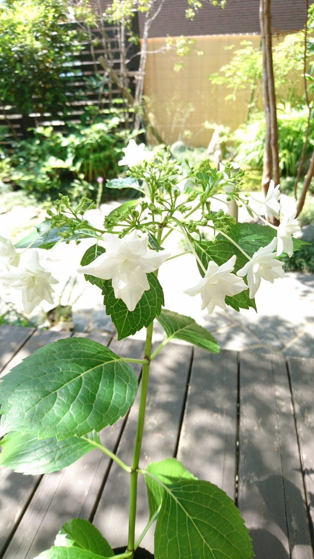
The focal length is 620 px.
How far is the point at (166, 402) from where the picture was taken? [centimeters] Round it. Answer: Approximately 91 centimetres
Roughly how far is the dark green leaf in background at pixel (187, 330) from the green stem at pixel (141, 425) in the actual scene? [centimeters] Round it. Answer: Approximately 14 centimetres
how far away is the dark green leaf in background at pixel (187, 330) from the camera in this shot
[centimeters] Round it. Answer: Approximately 71 centimetres
